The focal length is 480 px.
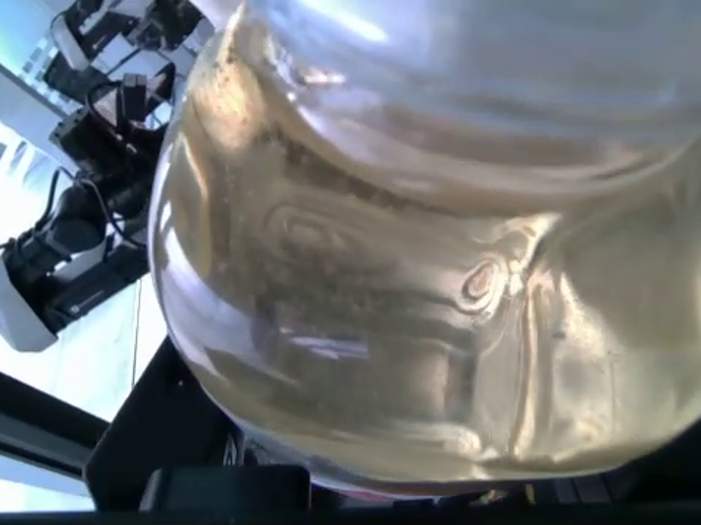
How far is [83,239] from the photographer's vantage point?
550mm

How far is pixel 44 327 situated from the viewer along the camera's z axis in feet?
1.93

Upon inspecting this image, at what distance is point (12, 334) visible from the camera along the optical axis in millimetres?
578

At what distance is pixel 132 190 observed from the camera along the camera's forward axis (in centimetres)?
53.5

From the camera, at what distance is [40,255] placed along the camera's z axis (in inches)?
21.75

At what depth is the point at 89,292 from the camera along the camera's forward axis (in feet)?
1.95
